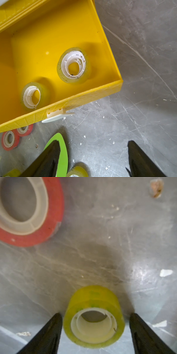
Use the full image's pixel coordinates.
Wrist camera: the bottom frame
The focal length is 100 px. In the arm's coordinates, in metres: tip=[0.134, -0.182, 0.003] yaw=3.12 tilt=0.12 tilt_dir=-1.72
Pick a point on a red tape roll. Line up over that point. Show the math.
Red tape roll: at (56, 207)
Where the gripper would land: (94, 318)
Error right in the image ~ -0.022 m
Error up in the image ~ 0.089 m
Image right, in the arm's axes = (cos(yaw), sin(yaw)) = (cos(3.12), sin(3.12)) = (-1.000, 0.022)
Image up, in the arm's axes = (-sin(yaw), cos(yaw)) = (-0.022, -1.000)
Move = error right * image right + error up * image up = -0.022 * (-1.000, 0.022) + 0.089 * (-0.022, -1.000) = (0.020, -0.089) m
New position = tip + move = (0.134, -0.182) + (0.020, -0.089) = (0.154, -0.271) m
Length of the move = sqrt(0.020**2 + (-0.089)**2) = 0.091 m
Lined up to begin with (within 0.02 m)? 0.091 >= 0.02, so no
